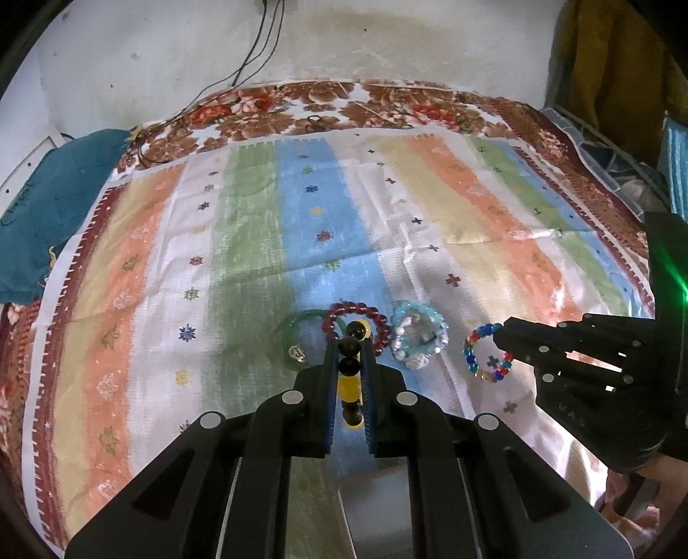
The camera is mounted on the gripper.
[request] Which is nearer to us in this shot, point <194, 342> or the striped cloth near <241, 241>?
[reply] Point <194, 342>
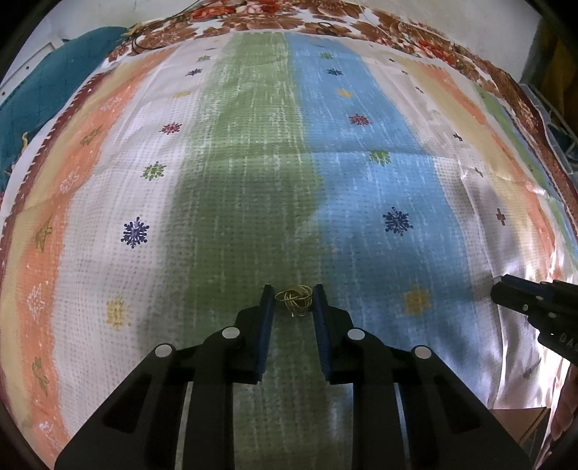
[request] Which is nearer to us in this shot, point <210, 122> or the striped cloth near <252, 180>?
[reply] The striped cloth near <252, 180>
